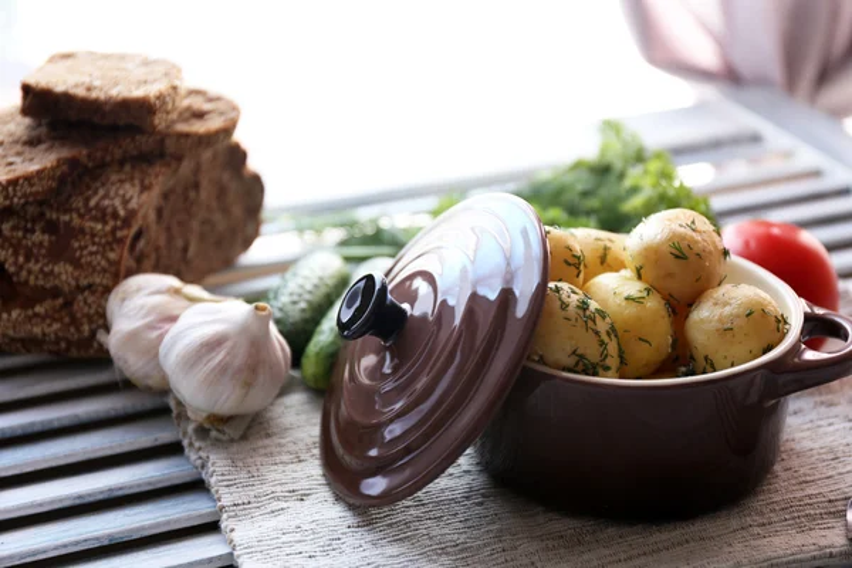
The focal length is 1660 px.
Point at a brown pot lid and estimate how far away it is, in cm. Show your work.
Pixel: (432, 350)
Edge pixels: (347, 500), (520, 199)
Apparent size = √((520 − 347)² + (500 − 199)²) = 347 px
Real size ≈ 14.4 cm
Distance = focal length × real size / apparent size = 1660 × 14.4 / 347 = 68.9 cm
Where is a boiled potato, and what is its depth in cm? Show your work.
Pixel: (635, 320)
Edge pixels: (612, 273), (656, 368)
Apparent size = √((656 − 612)² + (368 − 273)²) = 105 px
Real size ≈ 4.4 cm
Distance = focal length × real size / apparent size = 1660 × 4.4 / 105 = 69.6 cm
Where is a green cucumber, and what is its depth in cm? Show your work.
Pixel: (330, 334)
Edge pixels: (306, 384), (375, 257)
Apparent size = √((375 − 306)² + (384 − 257)²) = 145 px
Real size ≈ 7.0 cm
Distance = focal length × real size / apparent size = 1660 × 7.0 / 145 = 80.1 cm
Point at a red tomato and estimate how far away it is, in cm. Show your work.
Pixel: (788, 259)
Edge pixels: (736, 223), (839, 297)
Apparent size = √((839 − 736)² + (297 − 223)²) = 127 px
Real size ≈ 6.3 cm
Distance = focal length × real size / apparent size = 1660 × 6.3 / 127 = 82.3 cm
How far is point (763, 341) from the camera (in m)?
0.688
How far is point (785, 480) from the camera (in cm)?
73.1
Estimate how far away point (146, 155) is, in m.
0.841
